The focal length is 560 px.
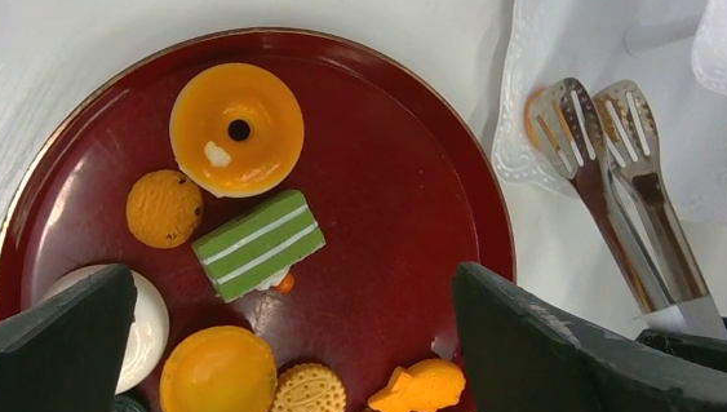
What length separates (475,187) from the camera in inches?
14.43

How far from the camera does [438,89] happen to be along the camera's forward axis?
366 mm

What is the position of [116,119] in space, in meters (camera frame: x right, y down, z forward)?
(-0.132, -0.046, 0.285)

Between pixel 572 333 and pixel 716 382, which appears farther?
pixel 572 333

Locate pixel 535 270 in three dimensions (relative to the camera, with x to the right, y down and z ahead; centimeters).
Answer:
(11.9, 4.5, 40.6)

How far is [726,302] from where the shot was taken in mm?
484

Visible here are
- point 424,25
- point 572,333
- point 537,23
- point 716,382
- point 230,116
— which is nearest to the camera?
point 716,382

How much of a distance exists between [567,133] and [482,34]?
0.289 feet

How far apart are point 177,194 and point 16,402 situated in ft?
0.727

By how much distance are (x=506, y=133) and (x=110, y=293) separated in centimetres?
30.3

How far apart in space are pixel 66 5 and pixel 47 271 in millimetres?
141

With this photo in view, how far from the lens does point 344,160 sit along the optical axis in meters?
0.340

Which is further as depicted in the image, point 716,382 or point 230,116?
point 230,116

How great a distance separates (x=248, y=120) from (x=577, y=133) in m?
0.191

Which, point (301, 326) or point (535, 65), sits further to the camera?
point (535, 65)

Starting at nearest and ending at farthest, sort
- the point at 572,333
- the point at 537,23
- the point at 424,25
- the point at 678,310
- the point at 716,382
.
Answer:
the point at 716,382
the point at 572,333
the point at 678,310
the point at 424,25
the point at 537,23

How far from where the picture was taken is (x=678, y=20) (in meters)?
0.436

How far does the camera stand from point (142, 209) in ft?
0.941

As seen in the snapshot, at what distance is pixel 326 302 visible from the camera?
341mm

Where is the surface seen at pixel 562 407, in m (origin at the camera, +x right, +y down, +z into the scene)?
(0.032, 0.032, 0.093)

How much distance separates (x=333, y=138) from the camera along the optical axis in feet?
1.102

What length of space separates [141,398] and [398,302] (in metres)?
0.164

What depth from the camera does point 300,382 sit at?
1.068 ft
